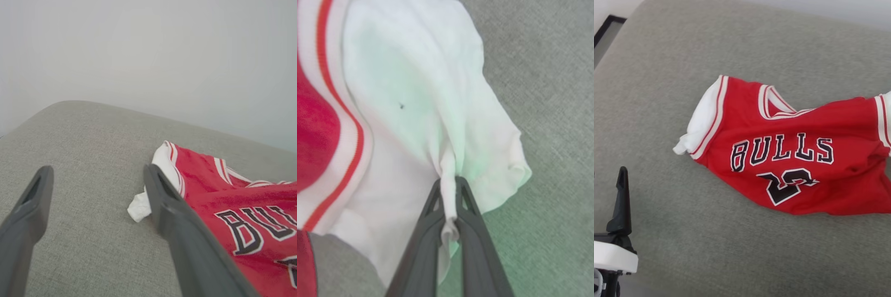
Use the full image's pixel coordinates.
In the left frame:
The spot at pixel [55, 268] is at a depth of 20.8 cm.
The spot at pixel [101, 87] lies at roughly 61.5 cm from the camera.
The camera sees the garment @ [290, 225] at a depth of 25.6 cm.
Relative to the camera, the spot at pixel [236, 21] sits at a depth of 51.3 cm.
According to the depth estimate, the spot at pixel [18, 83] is 62.9 cm from the camera.
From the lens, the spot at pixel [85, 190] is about 27.4 cm away.
